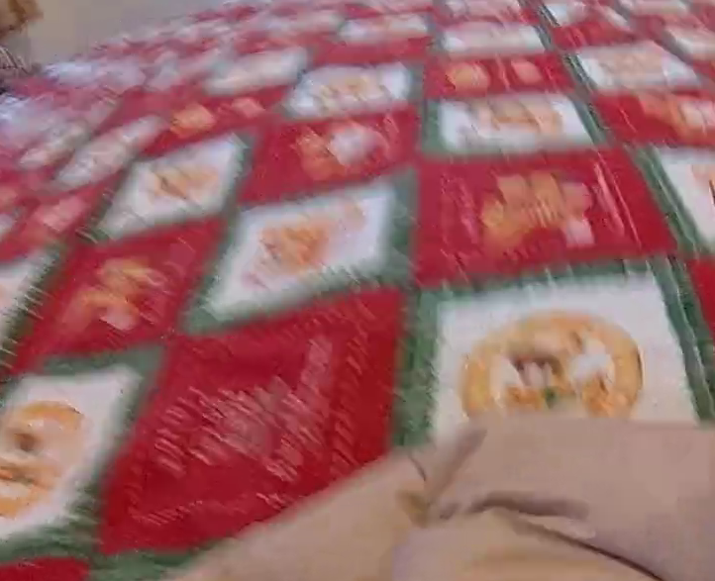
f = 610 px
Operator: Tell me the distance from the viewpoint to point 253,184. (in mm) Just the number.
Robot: 331
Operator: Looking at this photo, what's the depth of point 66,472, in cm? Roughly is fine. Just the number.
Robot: 20
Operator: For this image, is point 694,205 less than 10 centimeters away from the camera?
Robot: No.
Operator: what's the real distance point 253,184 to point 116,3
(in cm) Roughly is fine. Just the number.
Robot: 173
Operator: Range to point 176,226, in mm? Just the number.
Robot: 316
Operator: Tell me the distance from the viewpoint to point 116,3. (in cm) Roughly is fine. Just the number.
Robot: 165
